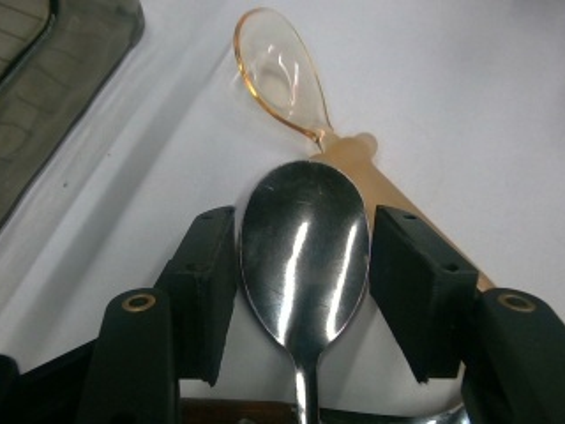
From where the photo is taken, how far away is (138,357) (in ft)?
0.18

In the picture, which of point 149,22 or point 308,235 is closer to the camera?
point 308,235

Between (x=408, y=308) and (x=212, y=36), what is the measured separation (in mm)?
118

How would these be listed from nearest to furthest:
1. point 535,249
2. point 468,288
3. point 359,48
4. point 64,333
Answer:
point 468,288 → point 64,333 → point 535,249 → point 359,48

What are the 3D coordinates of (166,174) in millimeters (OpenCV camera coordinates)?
(-36, -12, 120)

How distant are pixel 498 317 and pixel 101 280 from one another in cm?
9.7

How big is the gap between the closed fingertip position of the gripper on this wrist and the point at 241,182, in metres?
0.03

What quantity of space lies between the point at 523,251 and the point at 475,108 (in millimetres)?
53

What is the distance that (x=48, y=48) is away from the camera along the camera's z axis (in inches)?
3.88

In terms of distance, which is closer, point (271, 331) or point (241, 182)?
point (271, 331)

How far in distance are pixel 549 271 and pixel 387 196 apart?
5.9 centimetres

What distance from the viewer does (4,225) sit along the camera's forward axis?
4.26 inches

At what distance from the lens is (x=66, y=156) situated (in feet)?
0.39

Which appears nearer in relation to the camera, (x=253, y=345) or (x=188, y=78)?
(x=253, y=345)

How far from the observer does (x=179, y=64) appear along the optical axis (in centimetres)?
13.5

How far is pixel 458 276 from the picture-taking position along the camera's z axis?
67 mm

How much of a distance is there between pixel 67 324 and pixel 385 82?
0.13 meters

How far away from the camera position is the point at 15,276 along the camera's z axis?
0.10 meters

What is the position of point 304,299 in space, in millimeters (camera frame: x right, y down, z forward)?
(5, 20, 86)

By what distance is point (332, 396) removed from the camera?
3.87 inches

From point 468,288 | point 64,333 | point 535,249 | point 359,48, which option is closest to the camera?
point 468,288

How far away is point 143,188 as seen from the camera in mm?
117

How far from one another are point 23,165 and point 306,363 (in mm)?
94

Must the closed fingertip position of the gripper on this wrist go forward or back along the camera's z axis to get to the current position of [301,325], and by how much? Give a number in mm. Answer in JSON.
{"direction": "back", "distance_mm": 28}

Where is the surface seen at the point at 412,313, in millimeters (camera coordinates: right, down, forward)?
(25, 20, 76)

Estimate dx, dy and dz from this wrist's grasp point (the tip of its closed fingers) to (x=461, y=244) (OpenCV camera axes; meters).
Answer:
(0.049, 0.003, 0.006)

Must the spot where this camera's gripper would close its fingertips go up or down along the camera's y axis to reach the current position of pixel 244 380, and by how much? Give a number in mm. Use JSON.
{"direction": "down", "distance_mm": 37}
